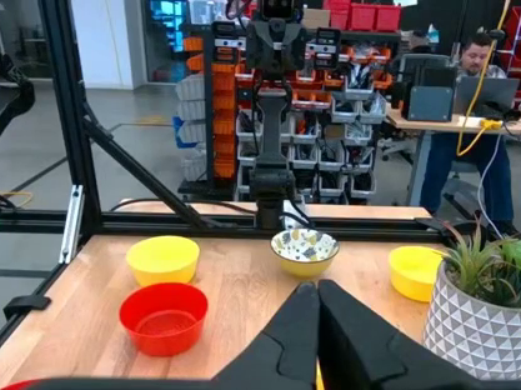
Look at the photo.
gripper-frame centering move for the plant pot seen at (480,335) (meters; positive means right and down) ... 0.23, 0.22
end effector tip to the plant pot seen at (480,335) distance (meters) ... 0.43
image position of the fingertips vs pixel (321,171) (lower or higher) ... lower
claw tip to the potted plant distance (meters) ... 0.42
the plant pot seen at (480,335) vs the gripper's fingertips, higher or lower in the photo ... lower
